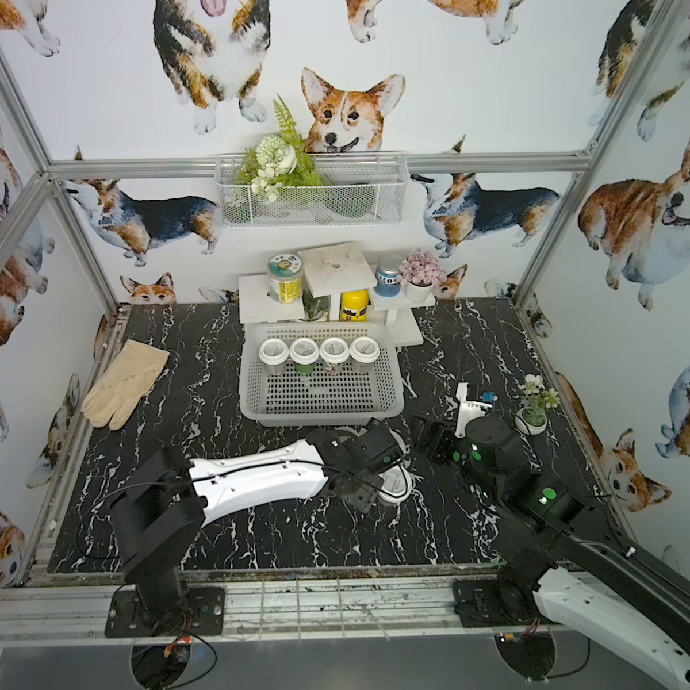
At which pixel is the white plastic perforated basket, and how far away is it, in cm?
(292, 374), 106.6 cm
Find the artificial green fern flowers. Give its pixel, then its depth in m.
(284, 160), 0.783 m
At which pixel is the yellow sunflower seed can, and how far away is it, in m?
(286, 269), 0.967 m
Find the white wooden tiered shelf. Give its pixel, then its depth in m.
(342, 274), 0.982 m
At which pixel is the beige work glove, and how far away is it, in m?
(122, 383), 1.062 m
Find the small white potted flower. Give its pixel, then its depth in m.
(533, 417), 0.937 m
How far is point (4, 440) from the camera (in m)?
0.799
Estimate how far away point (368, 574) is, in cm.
80.3
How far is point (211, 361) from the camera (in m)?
1.116
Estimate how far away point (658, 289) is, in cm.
82.5
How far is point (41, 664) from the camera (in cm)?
71.5
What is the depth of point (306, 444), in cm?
57.4
